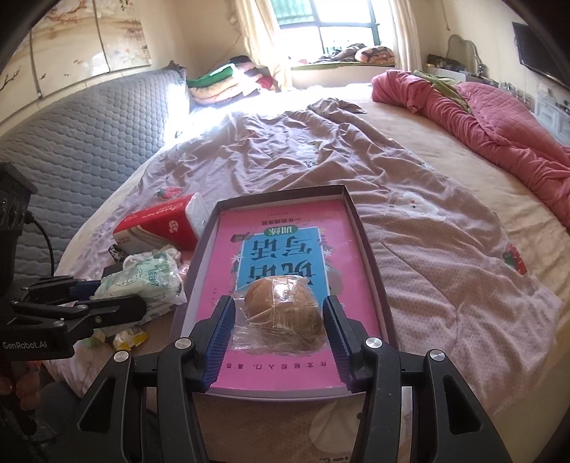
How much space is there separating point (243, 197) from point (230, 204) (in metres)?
0.027

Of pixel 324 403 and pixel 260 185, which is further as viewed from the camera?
pixel 260 185

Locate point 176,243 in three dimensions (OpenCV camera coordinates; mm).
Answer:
(-169, -2, 330)

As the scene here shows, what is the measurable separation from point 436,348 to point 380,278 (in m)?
0.101

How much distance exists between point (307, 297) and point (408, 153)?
1.608 feet

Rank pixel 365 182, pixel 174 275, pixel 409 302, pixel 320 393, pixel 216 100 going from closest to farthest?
1. pixel 174 275
2. pixel 320 393
3. pixel 409 302
4. pixel 365 182
5. pixel 216 100

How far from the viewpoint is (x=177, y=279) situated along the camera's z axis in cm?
14.4

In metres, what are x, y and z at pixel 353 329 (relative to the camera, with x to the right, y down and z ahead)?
(0.032, 0.038, 0.088)

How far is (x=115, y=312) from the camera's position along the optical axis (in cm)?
10.6

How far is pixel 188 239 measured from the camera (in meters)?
0.326

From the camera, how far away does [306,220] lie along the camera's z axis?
0.342m

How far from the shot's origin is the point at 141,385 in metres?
0.060

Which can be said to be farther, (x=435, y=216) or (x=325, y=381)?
(x=435, y=216)

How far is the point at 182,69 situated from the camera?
1.330 m

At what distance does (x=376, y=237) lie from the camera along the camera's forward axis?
293 millimetres

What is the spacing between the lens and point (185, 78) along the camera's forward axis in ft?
4.390

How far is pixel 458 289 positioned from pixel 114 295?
0.342 metres

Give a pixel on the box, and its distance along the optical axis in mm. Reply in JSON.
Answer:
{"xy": [281, 194], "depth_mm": 366}
